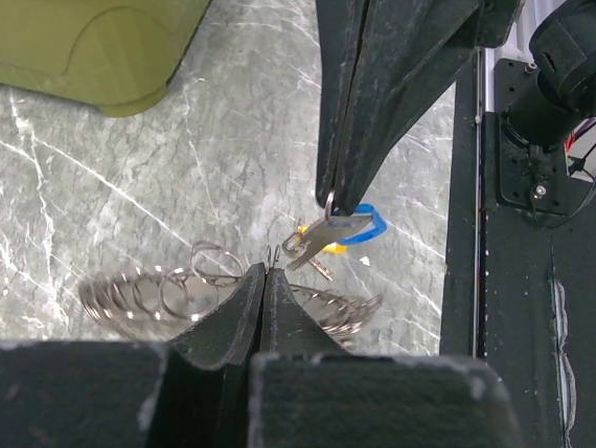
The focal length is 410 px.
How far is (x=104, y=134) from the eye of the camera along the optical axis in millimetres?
404

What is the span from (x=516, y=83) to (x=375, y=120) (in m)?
0.44

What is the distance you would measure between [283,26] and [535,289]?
15.60 inches

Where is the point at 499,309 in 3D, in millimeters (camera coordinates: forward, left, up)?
(360, -176, -75)

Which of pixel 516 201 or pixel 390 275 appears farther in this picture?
pixel 516 201

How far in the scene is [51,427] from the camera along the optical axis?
0.03 meters

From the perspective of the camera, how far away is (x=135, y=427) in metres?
0.03

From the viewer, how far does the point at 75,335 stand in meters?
0.32

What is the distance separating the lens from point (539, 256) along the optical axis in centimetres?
38.4

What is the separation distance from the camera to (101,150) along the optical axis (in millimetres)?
396

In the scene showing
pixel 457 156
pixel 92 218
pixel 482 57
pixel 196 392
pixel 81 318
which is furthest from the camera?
pixel 482 57

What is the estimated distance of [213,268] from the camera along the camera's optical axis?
354mm

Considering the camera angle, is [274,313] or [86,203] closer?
[274,313]

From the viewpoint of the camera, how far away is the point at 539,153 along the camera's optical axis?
1.395ft

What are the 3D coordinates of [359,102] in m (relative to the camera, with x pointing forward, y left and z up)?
(0.116, -0.017, 0.034)

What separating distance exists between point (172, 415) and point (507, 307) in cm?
38.2

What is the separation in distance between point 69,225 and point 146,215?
68 millimetres

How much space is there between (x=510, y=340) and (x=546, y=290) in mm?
61

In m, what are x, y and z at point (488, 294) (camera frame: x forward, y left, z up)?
(0.366, -0.169, -0.063)

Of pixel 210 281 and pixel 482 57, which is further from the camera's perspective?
pixel 482 57

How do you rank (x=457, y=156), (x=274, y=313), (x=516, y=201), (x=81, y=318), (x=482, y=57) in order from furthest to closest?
(x=482, y=57) > (x=457, y=156) > (x=516, y=201) > (x=81, y=318) > (x=274, y=313)

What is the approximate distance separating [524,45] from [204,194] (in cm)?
43.6

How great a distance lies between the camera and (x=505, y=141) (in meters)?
0.43
